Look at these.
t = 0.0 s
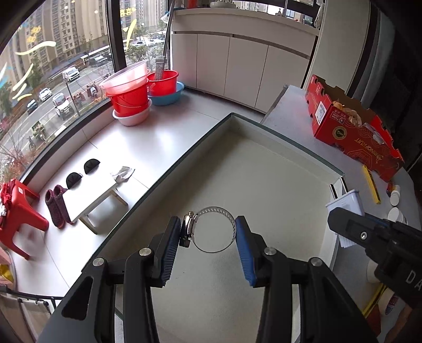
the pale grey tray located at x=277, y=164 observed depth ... 22.3 cm.
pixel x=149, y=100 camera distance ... 107.9 cm.
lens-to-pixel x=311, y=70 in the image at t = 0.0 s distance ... 61.2 cm.
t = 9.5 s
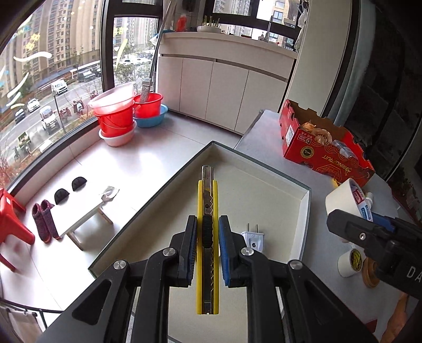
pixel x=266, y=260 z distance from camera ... 7.0 cm.
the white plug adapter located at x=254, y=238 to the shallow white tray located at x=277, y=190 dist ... 12.7 cm.
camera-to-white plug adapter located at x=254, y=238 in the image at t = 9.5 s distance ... 18.7 cm.
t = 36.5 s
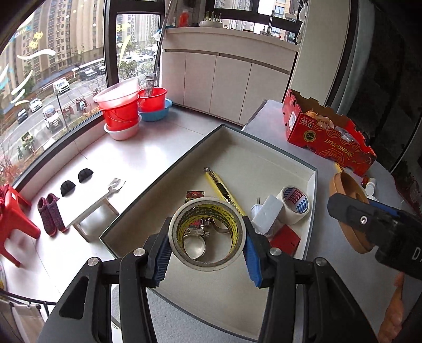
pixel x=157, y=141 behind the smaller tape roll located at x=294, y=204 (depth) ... 92.8 cm.
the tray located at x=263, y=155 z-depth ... 29.5 cm.
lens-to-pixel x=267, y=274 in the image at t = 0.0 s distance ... 6.4 cm.
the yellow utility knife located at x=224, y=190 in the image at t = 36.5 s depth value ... 21.4 cm.
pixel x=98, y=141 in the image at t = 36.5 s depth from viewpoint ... 109.9 cm.
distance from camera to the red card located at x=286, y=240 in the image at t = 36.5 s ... 18.0 cm.
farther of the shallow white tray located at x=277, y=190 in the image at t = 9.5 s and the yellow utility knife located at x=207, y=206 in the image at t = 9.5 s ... The shallow white tray.
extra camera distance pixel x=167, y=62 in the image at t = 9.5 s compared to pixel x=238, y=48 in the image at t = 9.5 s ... 30.8 cm.
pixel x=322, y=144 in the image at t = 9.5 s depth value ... 29.1 cm.
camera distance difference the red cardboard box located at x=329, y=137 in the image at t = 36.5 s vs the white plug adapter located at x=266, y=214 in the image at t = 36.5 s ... 11.8 cm.
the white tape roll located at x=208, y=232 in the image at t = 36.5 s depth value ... 17.9 cm.
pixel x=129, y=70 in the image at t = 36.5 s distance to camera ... 112.2 cm.
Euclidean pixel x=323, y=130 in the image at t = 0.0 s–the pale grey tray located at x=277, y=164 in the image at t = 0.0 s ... 15.5 cm.
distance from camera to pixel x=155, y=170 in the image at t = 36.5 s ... 96.8 cm.
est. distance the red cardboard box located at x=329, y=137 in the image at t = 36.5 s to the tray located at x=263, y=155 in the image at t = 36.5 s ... 19.6 cm.
